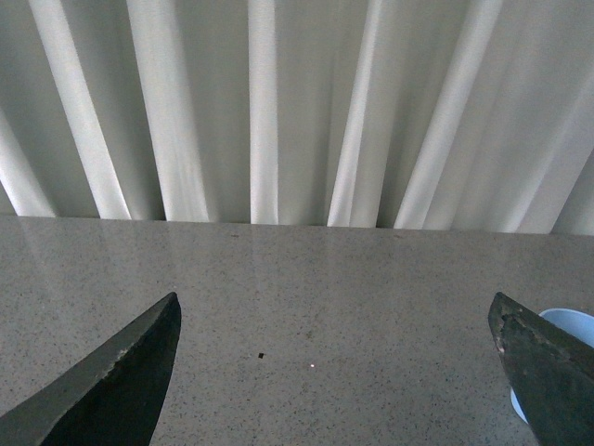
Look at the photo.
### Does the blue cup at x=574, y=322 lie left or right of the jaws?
Right

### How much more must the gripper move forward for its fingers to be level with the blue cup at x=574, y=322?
17.2 centimetres

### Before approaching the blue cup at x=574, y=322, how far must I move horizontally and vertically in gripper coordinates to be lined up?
Right 24.8 centimetres / down 17.5 centimetres

